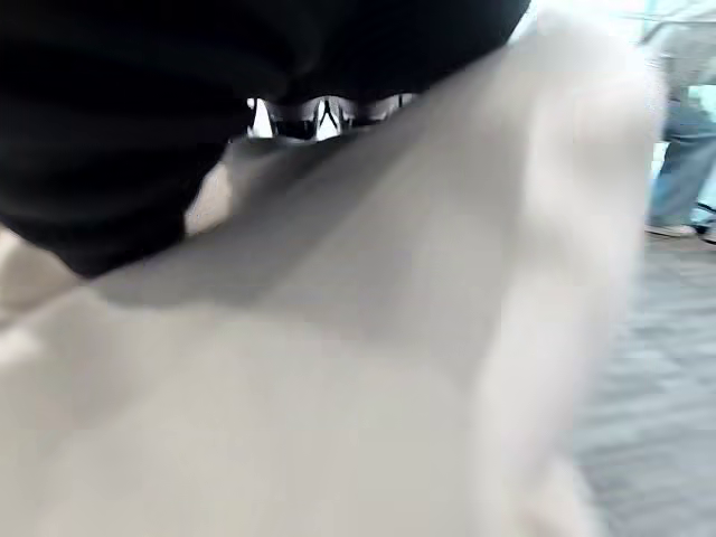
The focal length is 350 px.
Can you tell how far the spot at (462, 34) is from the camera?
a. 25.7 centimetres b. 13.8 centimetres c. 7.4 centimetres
c
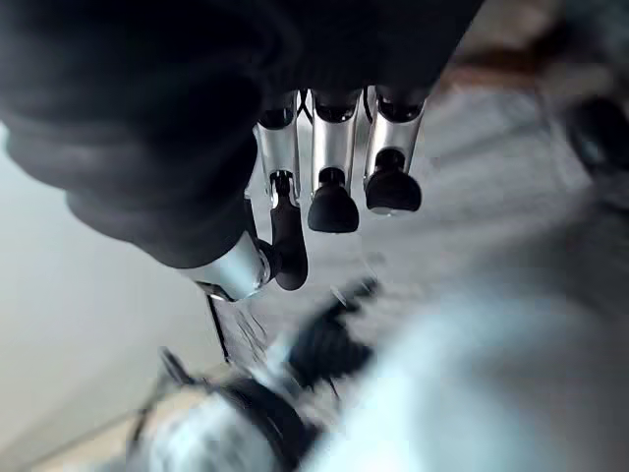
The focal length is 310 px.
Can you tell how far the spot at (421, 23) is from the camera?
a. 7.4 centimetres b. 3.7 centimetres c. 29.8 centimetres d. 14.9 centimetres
a
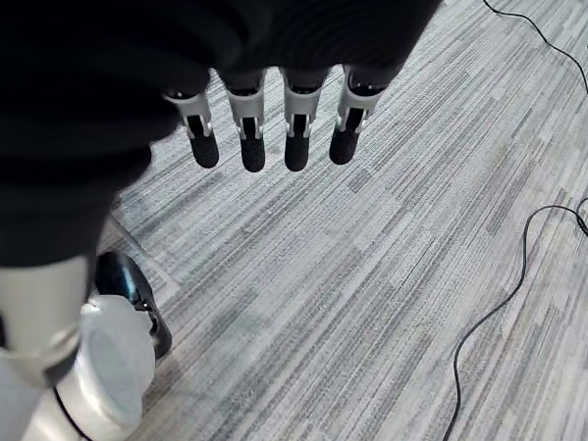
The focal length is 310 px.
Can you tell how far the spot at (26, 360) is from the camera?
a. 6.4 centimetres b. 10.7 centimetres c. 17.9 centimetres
b
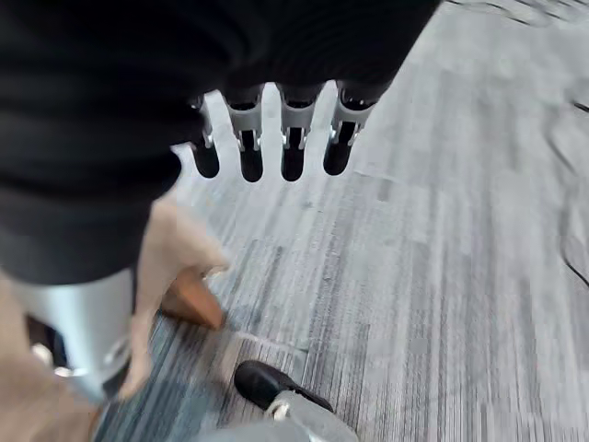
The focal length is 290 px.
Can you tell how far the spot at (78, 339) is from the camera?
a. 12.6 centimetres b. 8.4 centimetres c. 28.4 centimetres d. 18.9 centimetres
b
